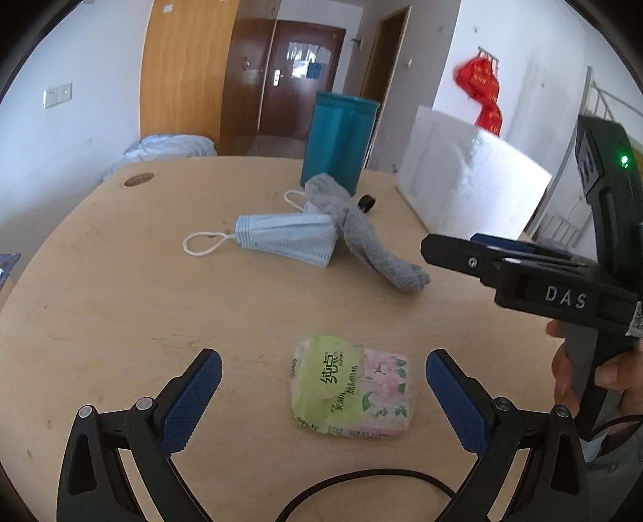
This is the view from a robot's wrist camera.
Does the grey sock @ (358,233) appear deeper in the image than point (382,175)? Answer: no
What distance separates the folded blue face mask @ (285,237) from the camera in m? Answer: 0.196
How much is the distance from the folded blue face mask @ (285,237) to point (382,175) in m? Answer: 0.340
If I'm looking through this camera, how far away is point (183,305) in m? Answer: 0.161
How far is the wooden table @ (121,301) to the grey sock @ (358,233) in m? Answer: 0.200
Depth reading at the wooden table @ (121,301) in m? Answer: 0.147
